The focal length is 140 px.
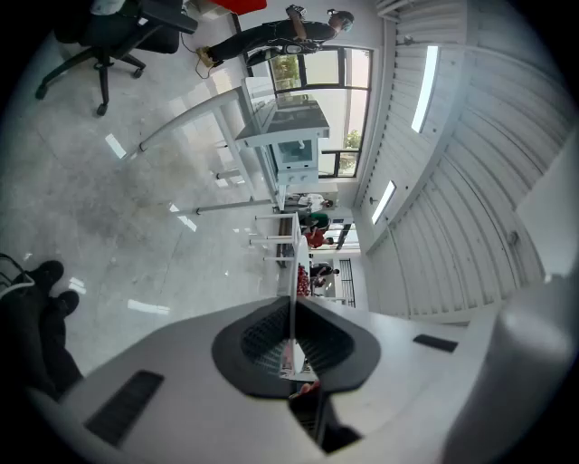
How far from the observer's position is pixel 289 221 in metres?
3.629

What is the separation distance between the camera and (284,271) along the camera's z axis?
3472 millimetres

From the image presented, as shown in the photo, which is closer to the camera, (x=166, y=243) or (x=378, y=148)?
(x=166, y=243)

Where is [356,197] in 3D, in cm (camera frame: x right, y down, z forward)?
(210.5, -106.8, 402.8)

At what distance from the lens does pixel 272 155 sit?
658mm

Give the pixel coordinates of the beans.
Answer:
(302, 280)

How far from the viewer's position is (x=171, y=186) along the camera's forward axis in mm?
724

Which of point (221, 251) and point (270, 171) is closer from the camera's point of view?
point (270, 171)

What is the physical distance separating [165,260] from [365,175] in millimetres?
4229

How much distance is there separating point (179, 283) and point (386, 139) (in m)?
3.935

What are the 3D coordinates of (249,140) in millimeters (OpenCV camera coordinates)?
(-96, -210, 274)

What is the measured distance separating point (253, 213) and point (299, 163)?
151.7 centimetres

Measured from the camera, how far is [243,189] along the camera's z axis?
68.70 inches

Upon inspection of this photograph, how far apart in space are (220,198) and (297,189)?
102.74 inches

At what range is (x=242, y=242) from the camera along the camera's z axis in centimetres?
168.5

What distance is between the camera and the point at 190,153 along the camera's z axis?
85.2cm

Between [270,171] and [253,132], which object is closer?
[253,132]

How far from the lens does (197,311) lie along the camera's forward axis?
87.2 centimetres
